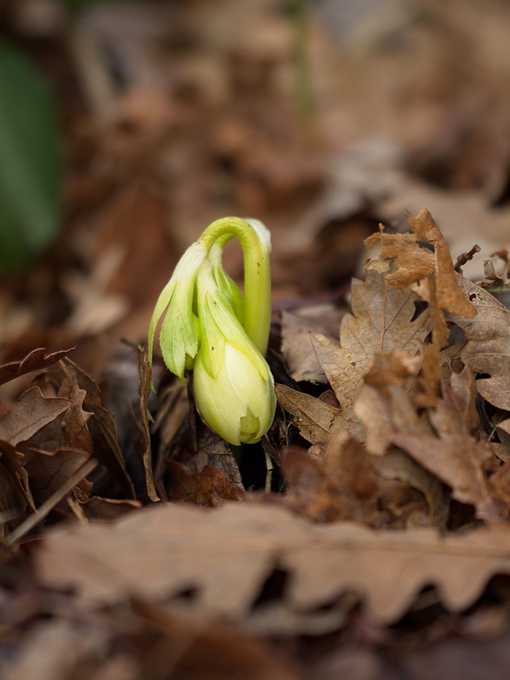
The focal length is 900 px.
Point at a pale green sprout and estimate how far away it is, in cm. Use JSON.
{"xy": [222, 330], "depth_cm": 20.0}
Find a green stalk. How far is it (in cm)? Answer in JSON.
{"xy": [251, 274], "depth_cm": 20.8}
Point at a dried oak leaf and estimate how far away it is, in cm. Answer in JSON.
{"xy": [358, 352], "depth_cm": 21.0}
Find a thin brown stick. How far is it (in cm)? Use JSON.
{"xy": [51, 502], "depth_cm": 19.4}
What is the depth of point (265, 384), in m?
0.199
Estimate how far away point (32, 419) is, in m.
0.204
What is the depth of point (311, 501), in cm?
17.5
